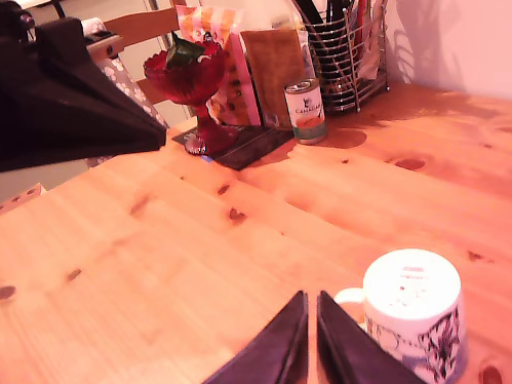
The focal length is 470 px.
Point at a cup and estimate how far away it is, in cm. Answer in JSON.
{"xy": [410, 300], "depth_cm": 34.5}
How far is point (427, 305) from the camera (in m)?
0.336
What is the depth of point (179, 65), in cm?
68.7
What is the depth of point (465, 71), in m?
0.775
